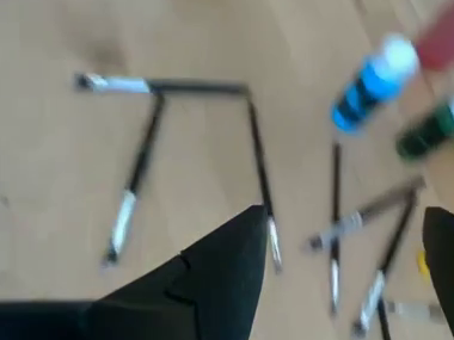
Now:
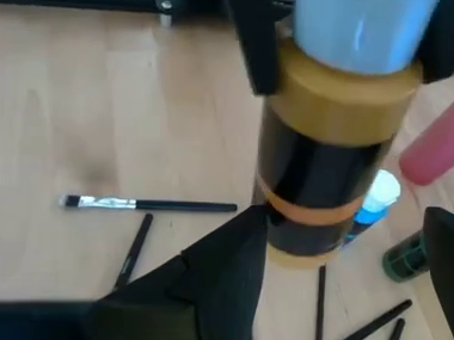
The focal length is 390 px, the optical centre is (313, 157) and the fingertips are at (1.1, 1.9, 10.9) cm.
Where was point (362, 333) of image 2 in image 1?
[376, 209]
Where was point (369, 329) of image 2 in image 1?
[382, 207]
